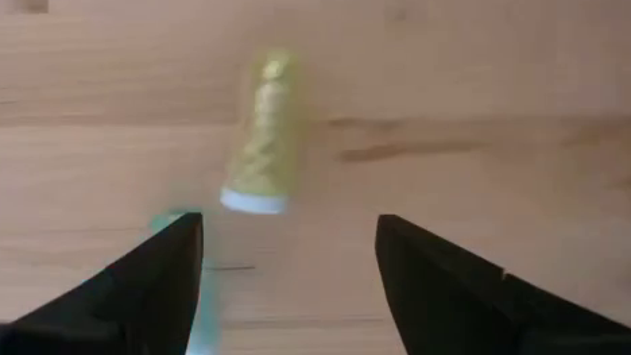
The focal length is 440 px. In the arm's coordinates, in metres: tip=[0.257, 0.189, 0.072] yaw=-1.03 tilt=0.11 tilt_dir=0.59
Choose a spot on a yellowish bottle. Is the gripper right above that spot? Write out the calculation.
Yellowish bottle: at (266, 134)
Spot straight below the gripper: (279, 153)
Error right in the image: about -0.006 m
Error up in the image: about 0.008 m
Image right, in the arm's axes = (cos(yaw), sin(yaw)) = (cos(-1.03), sin(-1.03)) = (0.515, -0.857)
Image up, in the arm's axes = (-sin(yaw), cos(yaw)) = (0.857, 0.515)
Move = error right * image right + error up * image up = -0.006 * (0.515, -0.857) + 0.008 * (0.857, 0.515) = (0.004, 0.009) m
Goal = tip + move = (0.257, 0.189) + (0.004, 0.009) = (0.261, 0.198) m
Length of the move = sqrt(0.004^2 + 0.009^2) = 0.010 m
Lined up (within 0.02 m)? 0.010 < 0.02, so yes
